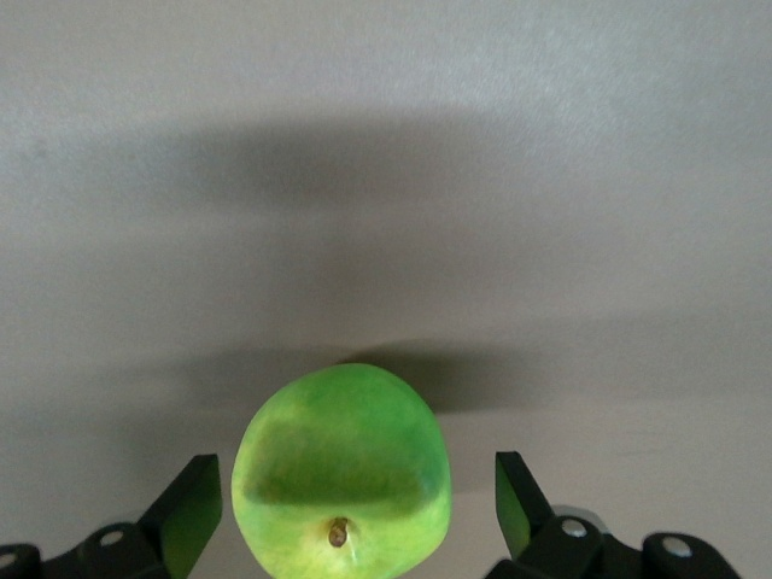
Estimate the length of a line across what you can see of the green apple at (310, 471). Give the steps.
Actual size ≈ 7.7 cm
Opposite edges: (233, 471), (449, 471)
Size in the image = 449 - 233 = 216 px
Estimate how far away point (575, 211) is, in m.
0.18
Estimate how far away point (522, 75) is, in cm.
16.4
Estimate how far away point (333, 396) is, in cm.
16.7
